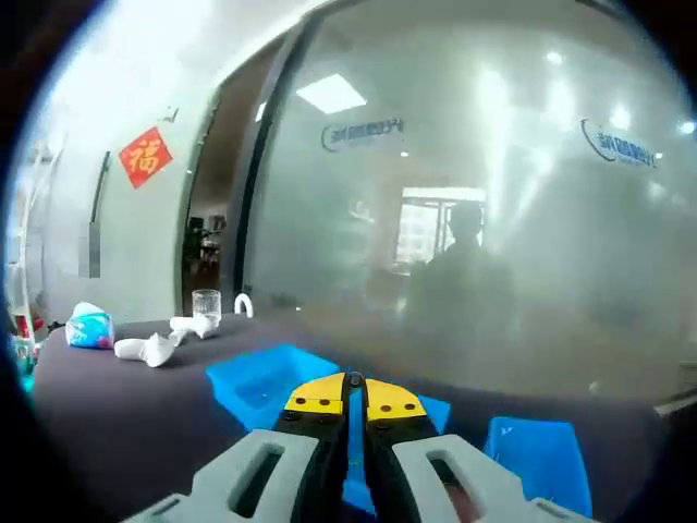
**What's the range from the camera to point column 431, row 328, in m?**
0.424

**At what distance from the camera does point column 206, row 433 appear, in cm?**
17.3

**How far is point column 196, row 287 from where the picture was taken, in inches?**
52.2

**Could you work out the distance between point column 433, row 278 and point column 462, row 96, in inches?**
16.2

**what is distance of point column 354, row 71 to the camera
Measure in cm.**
51.4

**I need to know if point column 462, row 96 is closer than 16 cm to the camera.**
no

